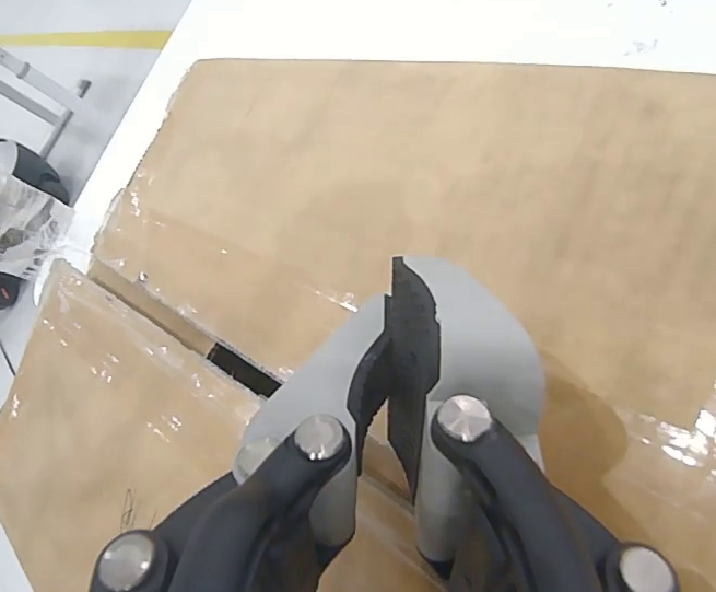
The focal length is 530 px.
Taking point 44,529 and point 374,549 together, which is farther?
point 44,529

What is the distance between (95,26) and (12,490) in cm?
327.4

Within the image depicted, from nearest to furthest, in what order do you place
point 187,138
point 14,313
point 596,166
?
point 596,166, point 187,138, point 14,313

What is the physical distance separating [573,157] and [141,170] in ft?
0.716

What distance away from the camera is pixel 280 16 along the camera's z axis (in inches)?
22.96

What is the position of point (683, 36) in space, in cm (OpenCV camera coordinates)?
(19.5, -15.7, 29.6)

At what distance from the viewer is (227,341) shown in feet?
0.621

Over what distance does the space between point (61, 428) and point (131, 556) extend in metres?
0.184

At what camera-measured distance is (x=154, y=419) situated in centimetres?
19.3

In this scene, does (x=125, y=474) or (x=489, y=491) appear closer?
(x=489, y=491)

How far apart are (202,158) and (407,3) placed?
1.042 ft

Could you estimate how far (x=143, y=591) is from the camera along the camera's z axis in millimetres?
68

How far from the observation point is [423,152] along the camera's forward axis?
0.539ft

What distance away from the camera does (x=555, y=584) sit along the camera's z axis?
0.061 m

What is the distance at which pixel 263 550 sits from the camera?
7.0 centimetres

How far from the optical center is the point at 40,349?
260 mm

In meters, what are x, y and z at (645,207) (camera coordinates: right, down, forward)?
(0.067, -0.021, 0.119)
